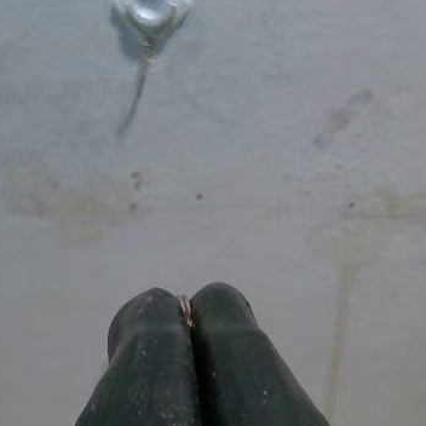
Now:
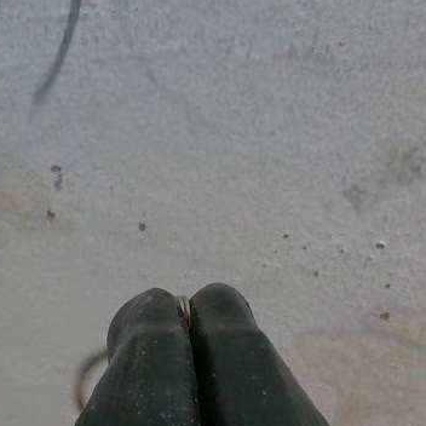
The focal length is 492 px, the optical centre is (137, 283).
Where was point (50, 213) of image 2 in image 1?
[133, 206]
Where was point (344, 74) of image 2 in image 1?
[299, 81]
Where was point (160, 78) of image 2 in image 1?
[199, 104]
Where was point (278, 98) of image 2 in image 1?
[268, 101]
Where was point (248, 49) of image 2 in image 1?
[247, 79]
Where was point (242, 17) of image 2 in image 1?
[241, 64]
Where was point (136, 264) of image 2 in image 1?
[197, 222]
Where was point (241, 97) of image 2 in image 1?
[247, 104]
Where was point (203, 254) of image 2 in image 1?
[240, 201]
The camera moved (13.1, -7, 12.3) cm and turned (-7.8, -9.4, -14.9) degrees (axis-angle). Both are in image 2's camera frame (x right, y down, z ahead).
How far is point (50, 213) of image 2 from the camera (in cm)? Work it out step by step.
Same point in image 1: (133, 206)
Lens distortion: small
With the camera's turn undone = (133, 206) rotated by (7.8, 9.4, 14.9) degrees = (245, 147)
Parallax in x = 245 − 50 = 195 px
Pixels from centre = 245 − 137 = 108 px
Depth = (focal length × move right − pixels from centre × move ahead) / parallax = (492 × 13.1 − 108 × 12.3) / 195 = (6445.2 − 1328.4) / 195 = 5116.8 / 195 = 26.2 cm
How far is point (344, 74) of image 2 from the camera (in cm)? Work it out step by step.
Same point in image 1: (299, 81)
Lens distortion: small
With the camera's turn undone = (299, 81) rotated by (7.8, 9.4, 14.9) degrees = (473, 46)
Parallax in x = 473 − 344 = 129 px
Pixels from centre = 473 − 137 = 336 px
Depth = (focal length × move right − pixels from centre × move ahead) / parallax = (492 × 13.1 − 336 × 12.3) / 129 = (6445.2 − 4132.8) / 129 = 2312.4 / 129 = 17.9 cm
